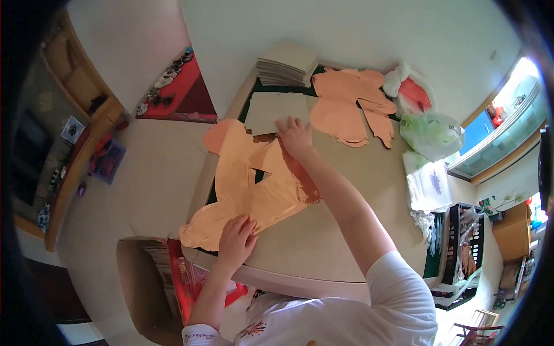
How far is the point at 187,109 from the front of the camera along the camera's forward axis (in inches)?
59.60

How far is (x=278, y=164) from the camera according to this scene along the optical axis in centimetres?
51.7

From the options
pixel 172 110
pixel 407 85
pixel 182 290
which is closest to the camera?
pixel 182 290

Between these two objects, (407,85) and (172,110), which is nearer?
(407,85)

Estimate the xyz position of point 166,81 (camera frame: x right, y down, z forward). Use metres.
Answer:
(-1.494, -1.169, 1.717)

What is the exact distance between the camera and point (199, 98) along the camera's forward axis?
62.55 inches

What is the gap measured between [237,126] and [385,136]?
0.52 m

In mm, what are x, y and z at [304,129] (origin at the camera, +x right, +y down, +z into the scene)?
(66, -122, 501)

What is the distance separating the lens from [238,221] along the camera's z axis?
16.05 inches

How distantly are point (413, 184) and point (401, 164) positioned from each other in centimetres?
8.3

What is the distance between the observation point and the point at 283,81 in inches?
24.39

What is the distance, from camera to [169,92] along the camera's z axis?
1.68 m

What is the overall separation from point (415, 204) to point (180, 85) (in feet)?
7.94

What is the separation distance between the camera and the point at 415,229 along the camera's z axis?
0.44 meters

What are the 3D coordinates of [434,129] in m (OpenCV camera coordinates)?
(0.555, -0.152, 0.451)

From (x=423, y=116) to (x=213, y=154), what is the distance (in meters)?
0.74

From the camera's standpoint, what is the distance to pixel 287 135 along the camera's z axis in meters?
0.48

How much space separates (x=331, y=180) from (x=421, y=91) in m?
0.74

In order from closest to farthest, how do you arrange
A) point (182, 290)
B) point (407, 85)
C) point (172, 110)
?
point (182, 290) → point (407, 85) → point (172, 110)

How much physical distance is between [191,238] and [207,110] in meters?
1.43

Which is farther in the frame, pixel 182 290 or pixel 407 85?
pixel 407 85

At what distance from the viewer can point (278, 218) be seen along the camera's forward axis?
1.494ft
